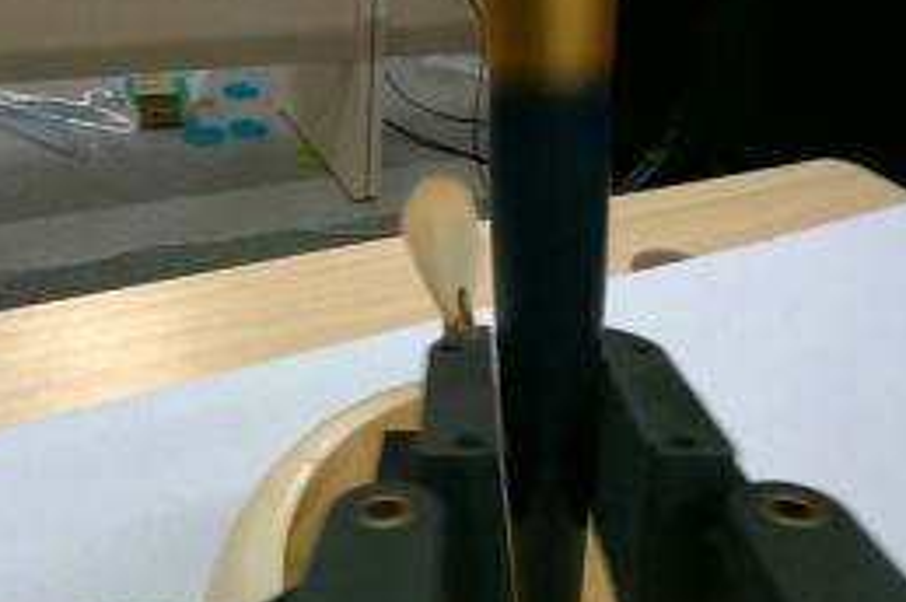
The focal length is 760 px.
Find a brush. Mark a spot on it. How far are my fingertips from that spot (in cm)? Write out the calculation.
Where the fingertips would meet: pixel (543, 390), depth: about 11.4 cm
Brush: pixel (439, 218), depth: about 13.3 cm
Forward = object depth - fingertip depth = 13.3 - 11.4 = 1.9 cm
Right of the fingertips: about -1.7 cm
Down from the fingertips: about -2.9 cm
Distance = sqrt(forward^2 + right^2 + down^2) = sqrt(1.9^2 + (-1.7)^2 + (-2.9)^2) = 3.9 cm
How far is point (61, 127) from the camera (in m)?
1.857
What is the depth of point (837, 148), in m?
1.122
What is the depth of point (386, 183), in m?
1.802
